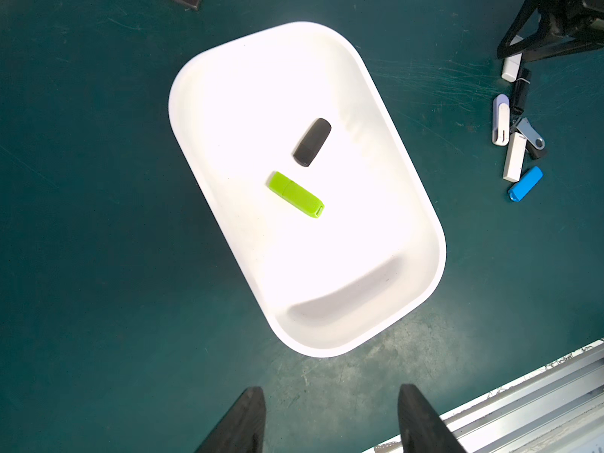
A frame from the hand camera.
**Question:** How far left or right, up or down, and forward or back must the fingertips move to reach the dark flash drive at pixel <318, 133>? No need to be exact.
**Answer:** 16 millimeters to the left; 59 millimeters up; 213 millimeters forward

